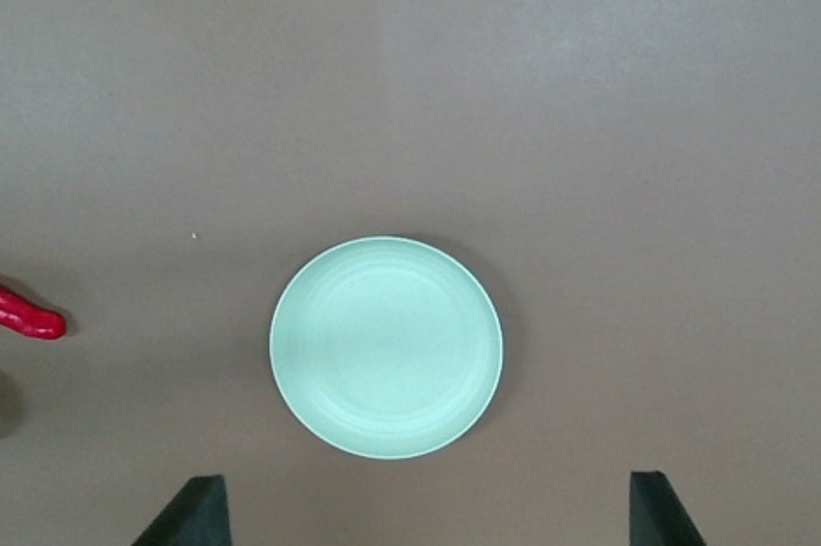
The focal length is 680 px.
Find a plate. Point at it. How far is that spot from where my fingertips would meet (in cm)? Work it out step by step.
Where the fingertips would meet: pixel (429, 485), depth ≈ 16.4 cm
Plate: pixel (386, 332), depth ≈ 66.8 cm
Forward = object depth − fingertip depth = 66.8 − 16.4 = 50.4 cm
Right of the fingertips ≈ -7.5 cm
Down from the fingertips ≈ 3.3 cm
Total distance = √(forward² + right² + down²) = √(50.4² + (-7.5)² + 3.3²) = 51.1 cm
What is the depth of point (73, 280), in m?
0.673
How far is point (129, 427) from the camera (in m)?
0.698
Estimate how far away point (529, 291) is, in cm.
66.8
